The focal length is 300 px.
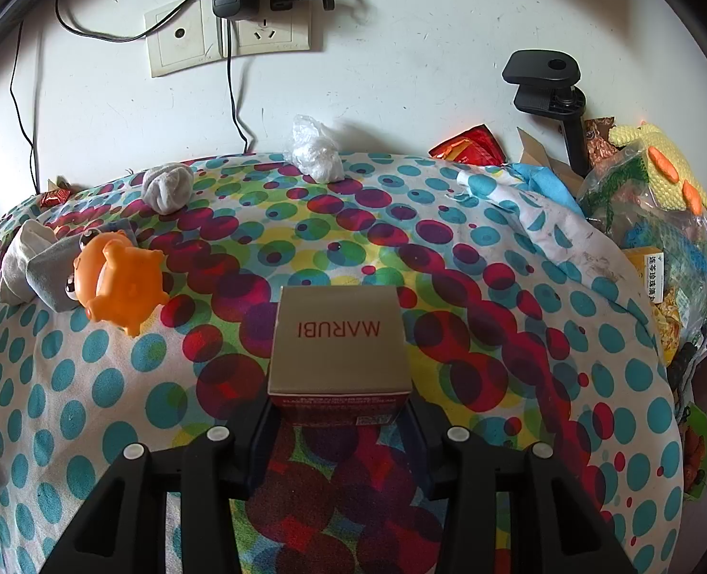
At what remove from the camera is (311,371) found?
0.285 ft

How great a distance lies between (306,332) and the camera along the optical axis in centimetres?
9.6

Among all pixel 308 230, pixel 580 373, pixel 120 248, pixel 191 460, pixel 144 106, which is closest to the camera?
pixel 191 460

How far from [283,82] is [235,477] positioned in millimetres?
314

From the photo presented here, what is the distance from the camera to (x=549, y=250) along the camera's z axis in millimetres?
194

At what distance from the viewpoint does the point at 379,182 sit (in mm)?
253

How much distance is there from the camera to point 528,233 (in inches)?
7.92

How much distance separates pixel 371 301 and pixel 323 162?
17.1 cm

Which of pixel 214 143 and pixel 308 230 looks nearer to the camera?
pixel 308 230

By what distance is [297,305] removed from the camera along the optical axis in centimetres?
10.2

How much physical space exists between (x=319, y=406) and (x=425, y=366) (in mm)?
65

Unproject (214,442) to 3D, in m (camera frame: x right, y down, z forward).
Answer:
(-0.038, 0.043, 0.066)

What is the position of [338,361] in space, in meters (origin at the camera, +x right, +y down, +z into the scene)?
(-0.005, 0.023, 0.089)

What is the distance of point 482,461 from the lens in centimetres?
6.2

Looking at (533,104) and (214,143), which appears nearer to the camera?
(533,104)

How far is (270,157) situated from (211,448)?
0.286 meters

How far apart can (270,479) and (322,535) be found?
0.032 meters

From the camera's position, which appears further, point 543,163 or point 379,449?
point 543,163

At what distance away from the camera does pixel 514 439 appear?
4.20 inches

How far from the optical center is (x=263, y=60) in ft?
0.706

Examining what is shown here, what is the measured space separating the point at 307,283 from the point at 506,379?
12.2 cm

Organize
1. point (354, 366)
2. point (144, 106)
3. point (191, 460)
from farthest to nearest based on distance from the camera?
point (144, 106) > point (354, 366) > point (191, 460)

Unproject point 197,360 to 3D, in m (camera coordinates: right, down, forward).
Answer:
(-0.078, 0.036, 0.130)
